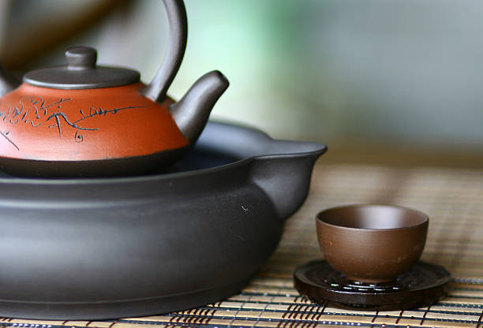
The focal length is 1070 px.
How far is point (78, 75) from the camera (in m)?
0.59
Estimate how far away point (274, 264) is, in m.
0.65
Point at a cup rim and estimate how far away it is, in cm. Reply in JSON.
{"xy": [373, 205], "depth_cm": 60.5}
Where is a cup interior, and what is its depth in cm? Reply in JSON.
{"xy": [372, 217], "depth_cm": 60.4}
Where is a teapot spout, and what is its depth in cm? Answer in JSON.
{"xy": [198, 104], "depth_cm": 58.9}
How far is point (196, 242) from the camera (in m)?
0.55
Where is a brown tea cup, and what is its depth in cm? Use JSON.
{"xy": [372, 240], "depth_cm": 55.3}
